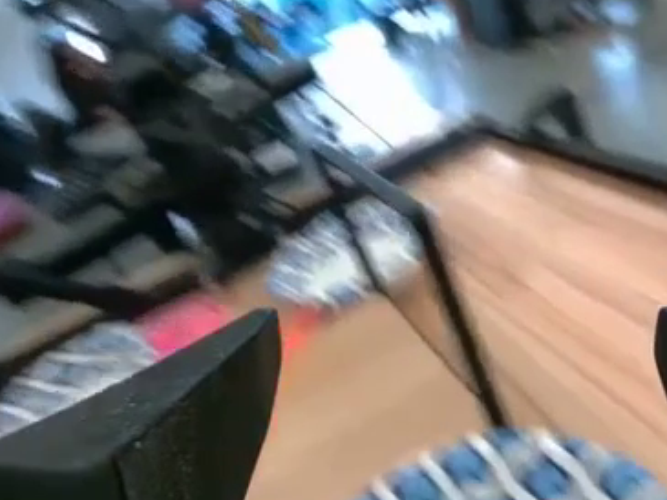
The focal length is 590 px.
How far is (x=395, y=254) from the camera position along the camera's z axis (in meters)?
0.631

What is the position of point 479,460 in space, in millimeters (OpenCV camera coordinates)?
(75, 108, 299)

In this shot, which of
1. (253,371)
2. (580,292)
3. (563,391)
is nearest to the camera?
(253,371)

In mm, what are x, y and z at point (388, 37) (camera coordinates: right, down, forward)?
(361, -1381, 3771)

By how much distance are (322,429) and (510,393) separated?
128 millimetres

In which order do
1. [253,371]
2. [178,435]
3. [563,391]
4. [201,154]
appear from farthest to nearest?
[201,154]
[563,391]
[253,371]
[178,435]

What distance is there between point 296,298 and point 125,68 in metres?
0.280

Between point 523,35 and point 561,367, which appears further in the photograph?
point 523,35

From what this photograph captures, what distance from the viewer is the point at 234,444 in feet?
0.292

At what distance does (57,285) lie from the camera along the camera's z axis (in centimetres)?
75.0

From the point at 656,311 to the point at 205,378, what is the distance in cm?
39.9

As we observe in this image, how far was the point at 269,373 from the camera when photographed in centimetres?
10.2

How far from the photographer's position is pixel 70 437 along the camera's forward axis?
0.215 ft

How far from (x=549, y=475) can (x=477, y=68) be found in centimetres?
402.5

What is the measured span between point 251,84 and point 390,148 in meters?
0.357

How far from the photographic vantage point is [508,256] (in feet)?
1.762

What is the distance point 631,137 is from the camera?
2.527 metres

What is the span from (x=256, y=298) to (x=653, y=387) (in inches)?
17.73

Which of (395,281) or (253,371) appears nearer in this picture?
(253,371)

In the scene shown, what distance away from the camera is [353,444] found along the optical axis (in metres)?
0.349

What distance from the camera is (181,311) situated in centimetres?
75.4

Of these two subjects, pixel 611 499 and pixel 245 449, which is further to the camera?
pixel 611 499

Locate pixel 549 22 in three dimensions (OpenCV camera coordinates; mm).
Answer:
(1466, -1551, 3802)
